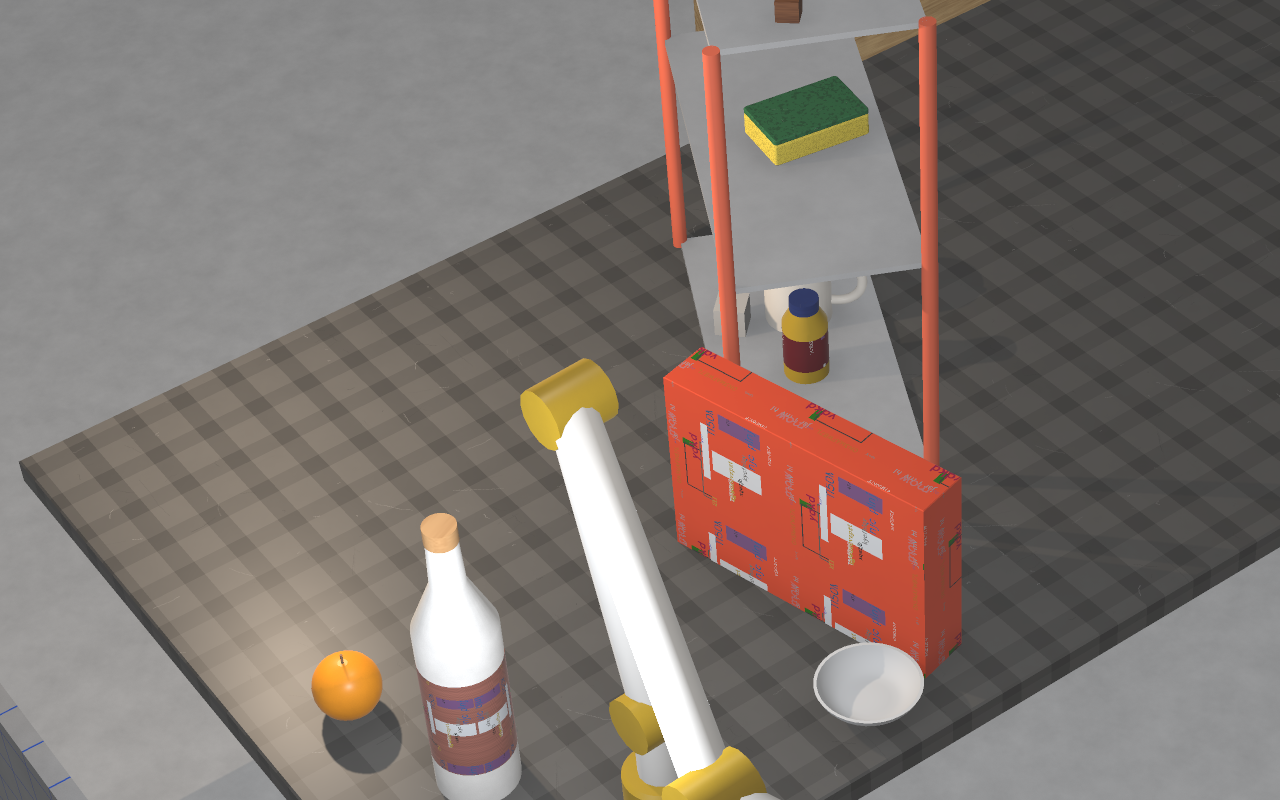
1. So how far away from us is the bowl near (868, 683) in this picture?
A: 2.6 m
B: 1.3 m
C: 1.8 m
D: 3.7 m
A
2. Please tell me the depth of the spot at (833, 588) as seen from the camera.
A: 1.3 m
B: 2.6 m
C: 10.6 m
D: 5.3 m
B
3. At what distance from the camera does the spot at (190, 720) appear?
A: 6.0 m
B: 9.1 m
C: 3.9 m
C
4. Camera-to-bottle near (805, 338) range?
A: 2.9 m
B: 5.7 m
A
5. Using depth, how far is the spot at (757, 505) from the bowl near (868, 683)?
A: 0.2 m
B: 0.1 m
A
